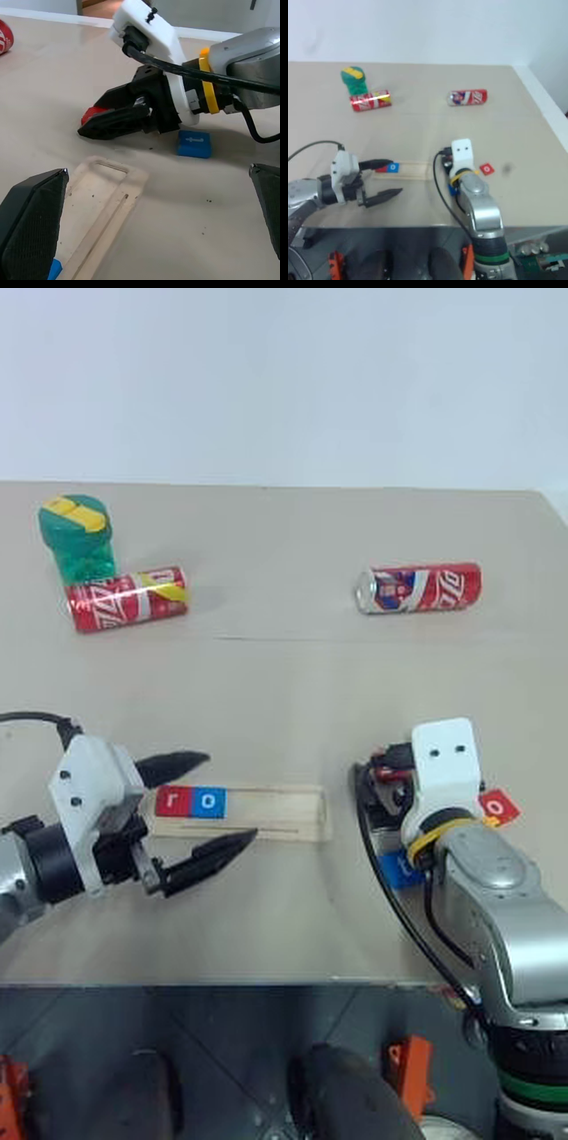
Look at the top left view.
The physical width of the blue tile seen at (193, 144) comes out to 3.1 centimetres.
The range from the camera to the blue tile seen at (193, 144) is 24.8 centimetres.
